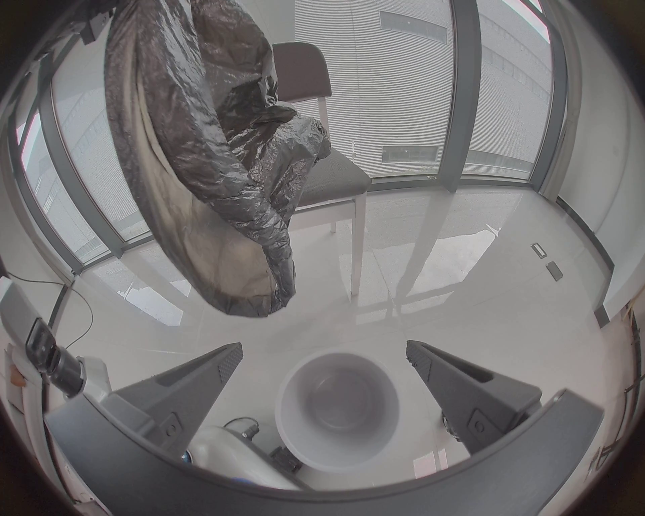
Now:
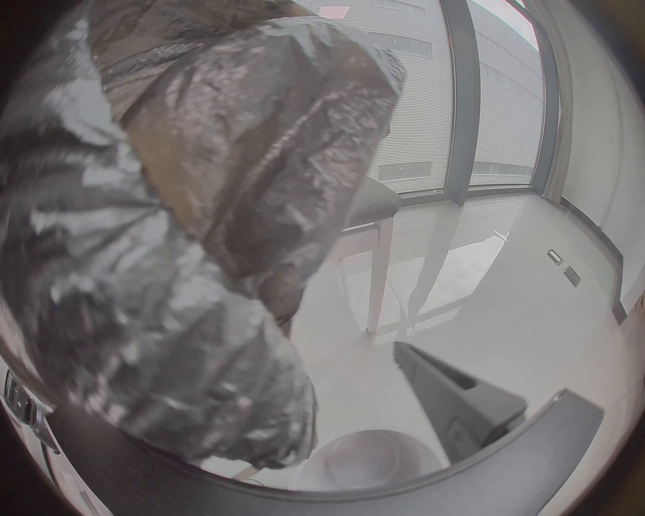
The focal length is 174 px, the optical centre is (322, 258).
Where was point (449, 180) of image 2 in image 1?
[443, 167]
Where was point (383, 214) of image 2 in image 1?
[356, 191]
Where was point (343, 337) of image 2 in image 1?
[332, 298]
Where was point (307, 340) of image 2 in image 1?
[302, 299]
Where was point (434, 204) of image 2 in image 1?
[428, 189]
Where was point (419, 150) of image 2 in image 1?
[416, 137]
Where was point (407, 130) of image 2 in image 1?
[405, 118]
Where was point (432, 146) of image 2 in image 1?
[430, 135]
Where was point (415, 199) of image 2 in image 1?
[409, 183]
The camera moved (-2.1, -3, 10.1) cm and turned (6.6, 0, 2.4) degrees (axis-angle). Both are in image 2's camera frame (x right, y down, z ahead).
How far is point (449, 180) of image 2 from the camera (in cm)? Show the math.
In image 1: (443, 167)
Lens distortion: too large to triangulate
Estimated depth ≈ 100.2 cm
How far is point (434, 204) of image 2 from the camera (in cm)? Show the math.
In image 1: (428, 189)
Lens distortion: too large to triangulate
Estimated depth ≈ 104.8 cm
